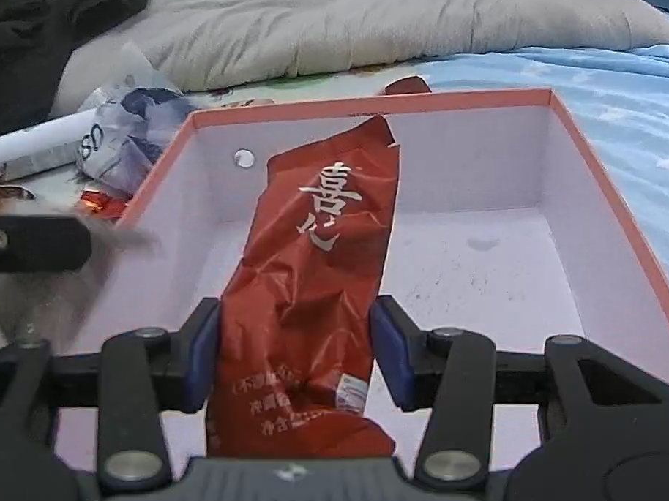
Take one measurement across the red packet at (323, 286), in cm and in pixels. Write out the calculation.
Real span ≈ 4.0 cm
Endpoints: (229, 285), (379, 288)
Span in the image = sqrt((379 - 229)^2 + (288 - 285)^2) = 150 px
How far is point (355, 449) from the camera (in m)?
0.110
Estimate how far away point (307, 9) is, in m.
0.812
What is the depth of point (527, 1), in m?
0.740
